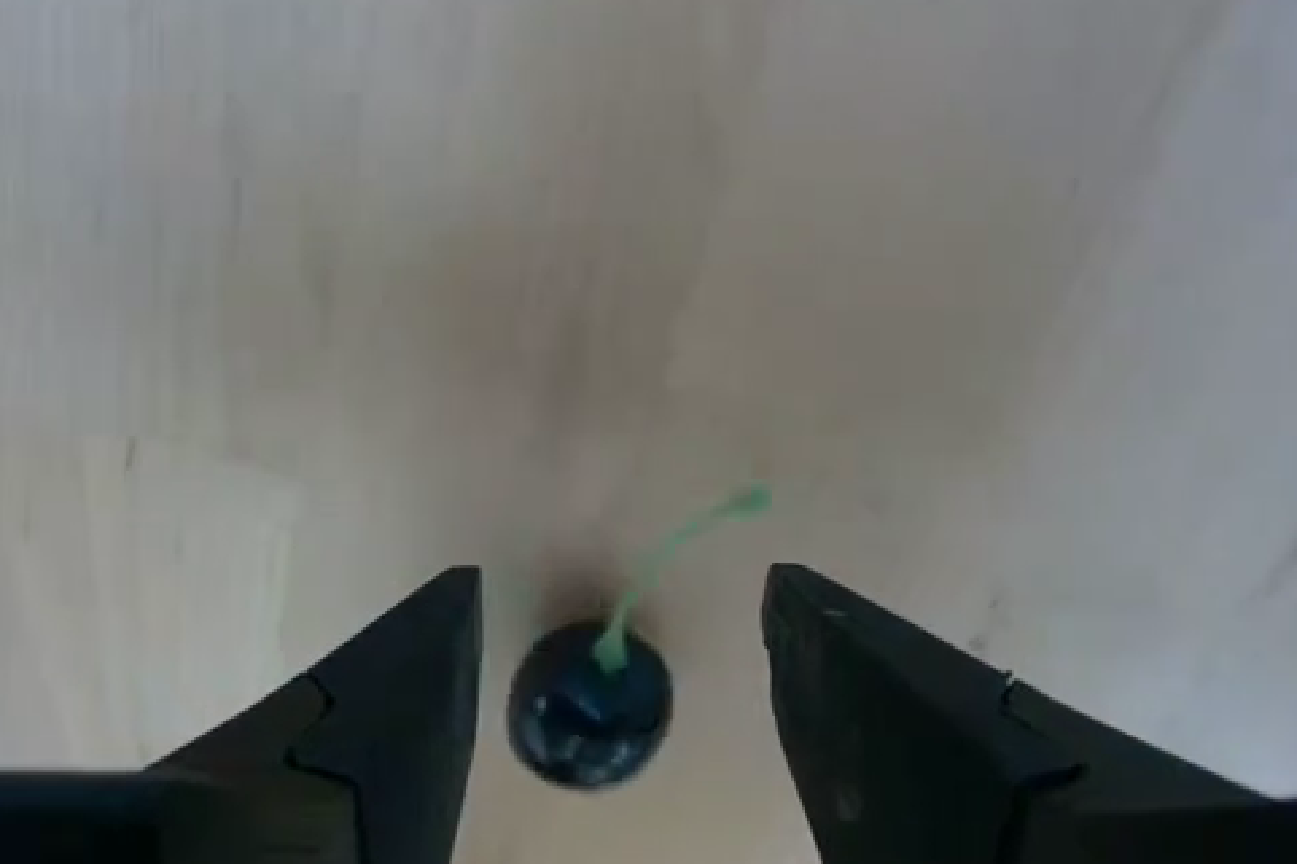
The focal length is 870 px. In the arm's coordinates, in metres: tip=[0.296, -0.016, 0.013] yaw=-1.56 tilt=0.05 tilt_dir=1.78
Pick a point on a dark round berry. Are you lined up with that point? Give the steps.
Dark round berry: at (593, 711)
Going straight down, the gripper lands at: (596, 511)
Error right in the image ≈ 0.000 m
Error up in the image ≈ -0.023 m
Image right, in the arm's axes = (cos(yaw), sin(yaw)) = (cos(-1.56), sin(-1.56)) = (0.011, -1.000)
Image up, in the arm's axes = (-sin(yaw), cos(yaw)) = (1.000, 0.011)
Move = error right × image right + error up × image up = 0.000 × (0.011, -1.000) + (-0.023) × (1.000, 0.011) = (-0.023, 0.000) m
Goal = tip + move = (0.296, -0.016) + (-0.023, 0.000) = (0.273, -0.016) m
Length of the move = √((-0.023)² + 0.000²) = 0.023 m
Lined up (within 0.02 m)? 0.023 ≥ 0.02, so no
